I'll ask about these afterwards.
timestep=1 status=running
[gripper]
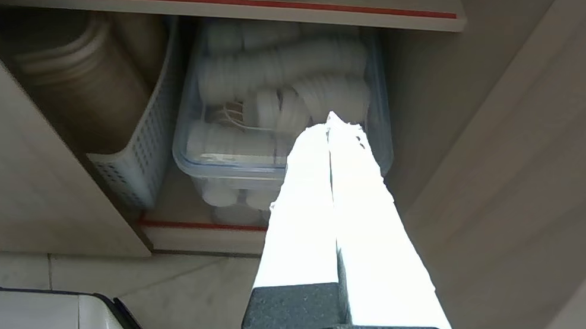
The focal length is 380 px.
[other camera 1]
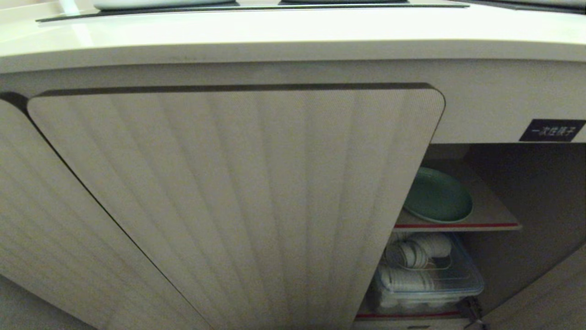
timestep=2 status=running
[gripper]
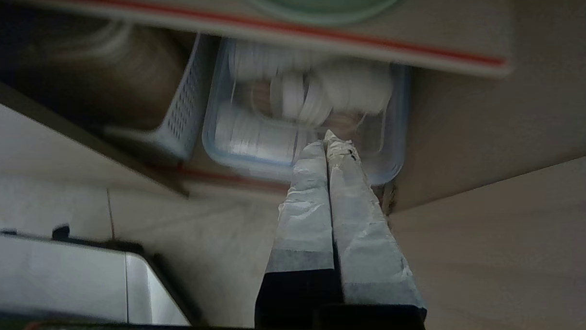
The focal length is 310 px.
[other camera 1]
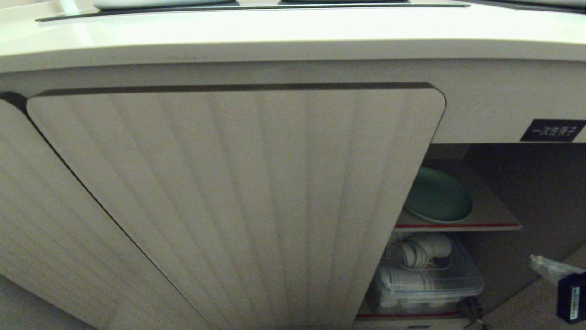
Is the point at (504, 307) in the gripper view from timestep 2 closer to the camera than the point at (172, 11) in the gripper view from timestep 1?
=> Yes
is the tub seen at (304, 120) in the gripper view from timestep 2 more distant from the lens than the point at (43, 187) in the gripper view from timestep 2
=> No
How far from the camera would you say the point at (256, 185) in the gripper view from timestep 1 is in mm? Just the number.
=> 534
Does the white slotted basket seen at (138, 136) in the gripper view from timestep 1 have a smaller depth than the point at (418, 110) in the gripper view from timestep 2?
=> No
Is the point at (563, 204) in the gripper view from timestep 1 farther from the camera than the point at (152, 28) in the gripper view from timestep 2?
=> No
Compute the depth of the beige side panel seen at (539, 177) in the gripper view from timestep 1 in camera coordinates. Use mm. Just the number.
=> 256
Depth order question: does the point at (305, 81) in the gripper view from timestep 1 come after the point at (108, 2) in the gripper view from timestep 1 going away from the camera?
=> Yes
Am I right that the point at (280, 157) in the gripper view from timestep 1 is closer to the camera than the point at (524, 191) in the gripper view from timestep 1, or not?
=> No
